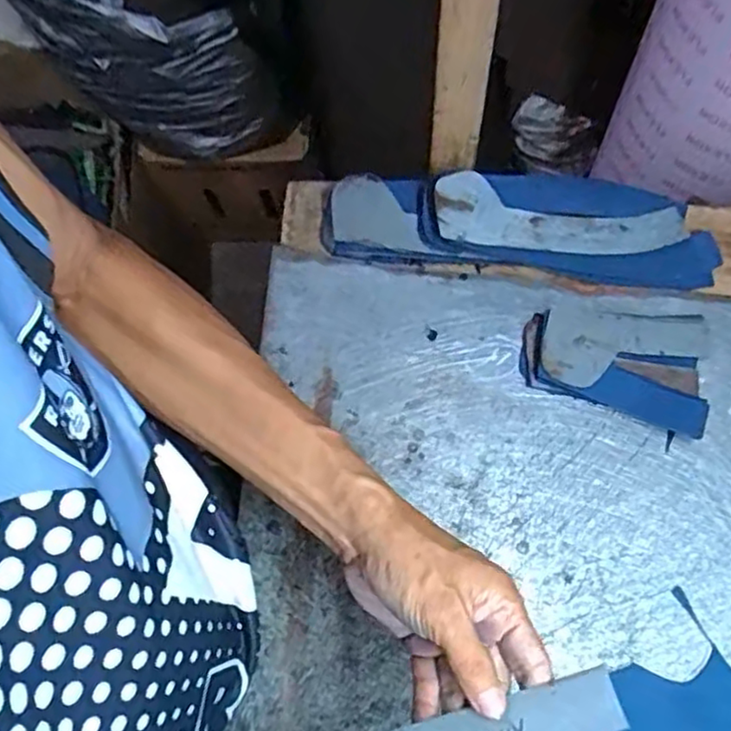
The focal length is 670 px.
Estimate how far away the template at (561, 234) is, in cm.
55.0
